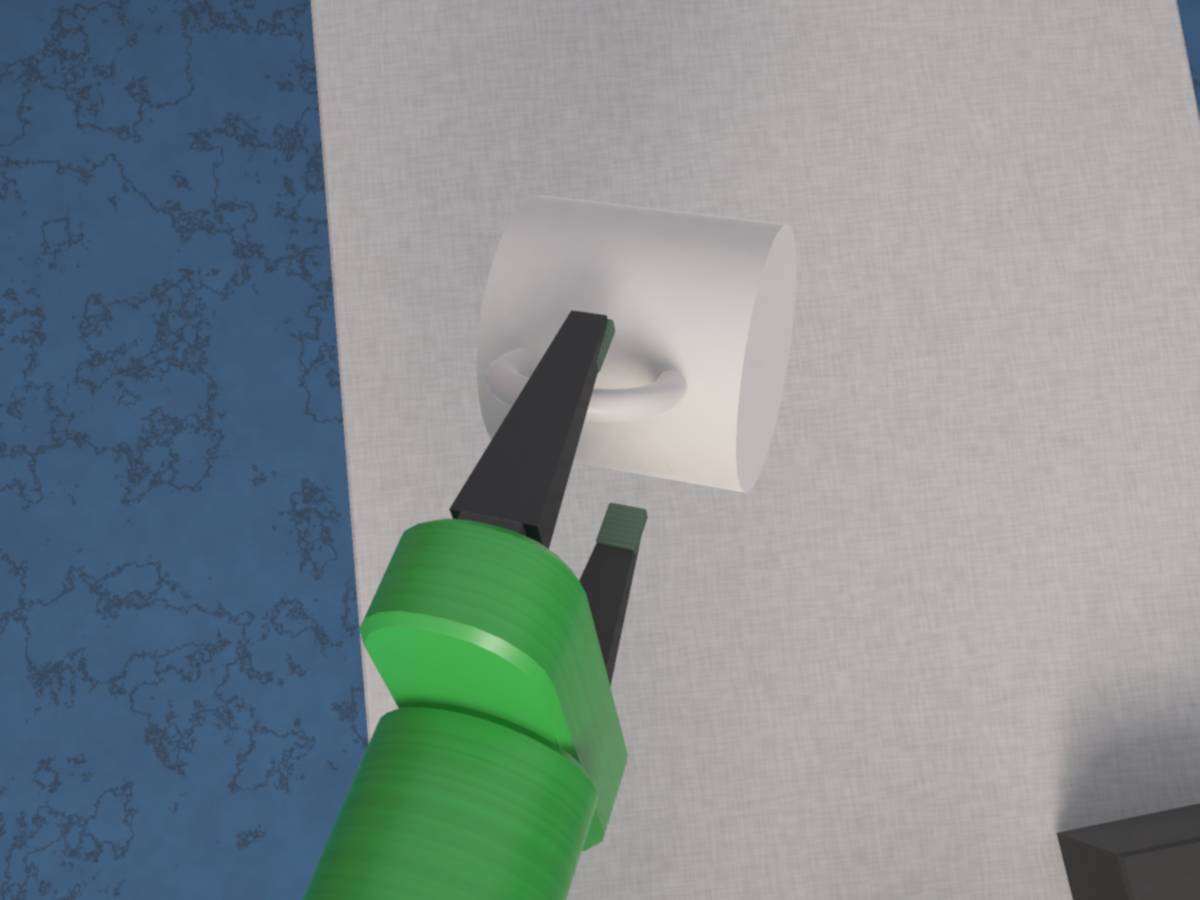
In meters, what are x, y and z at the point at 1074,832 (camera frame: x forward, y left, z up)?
(0.730, -0.261, -0.210)

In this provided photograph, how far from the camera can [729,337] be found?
15.77 inches

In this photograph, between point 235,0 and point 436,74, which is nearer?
point 436,74

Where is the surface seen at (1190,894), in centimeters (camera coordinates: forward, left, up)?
(65.0, -28.9, -21.7)

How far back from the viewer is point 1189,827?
683mm

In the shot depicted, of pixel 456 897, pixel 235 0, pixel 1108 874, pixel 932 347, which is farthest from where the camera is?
pixel 235 0

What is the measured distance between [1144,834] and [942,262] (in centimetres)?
33.8

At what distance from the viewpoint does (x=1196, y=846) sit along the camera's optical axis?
65.3cm

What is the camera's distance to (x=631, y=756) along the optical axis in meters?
0.748

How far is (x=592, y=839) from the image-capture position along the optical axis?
0.400m

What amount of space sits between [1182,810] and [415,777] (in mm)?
555

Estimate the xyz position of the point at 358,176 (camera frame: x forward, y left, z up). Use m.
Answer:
(0.803, 0.146, 0.165)

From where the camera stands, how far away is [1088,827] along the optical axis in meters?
0.737

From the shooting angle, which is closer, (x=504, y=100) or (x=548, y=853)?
(x=548, y=853)

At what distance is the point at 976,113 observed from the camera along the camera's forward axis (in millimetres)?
812

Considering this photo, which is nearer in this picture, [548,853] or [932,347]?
[548,853]

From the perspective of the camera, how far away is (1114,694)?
75.5cm

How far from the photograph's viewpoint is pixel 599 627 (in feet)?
1.451

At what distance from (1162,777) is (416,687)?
557mm

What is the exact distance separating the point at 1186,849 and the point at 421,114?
0.585 meters

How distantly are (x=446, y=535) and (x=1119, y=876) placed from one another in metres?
0.482

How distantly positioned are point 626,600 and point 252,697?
115.9 cm

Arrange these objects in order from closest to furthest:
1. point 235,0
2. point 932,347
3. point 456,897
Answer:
1. point 456,897
2. point 932,347
3. point 235,0
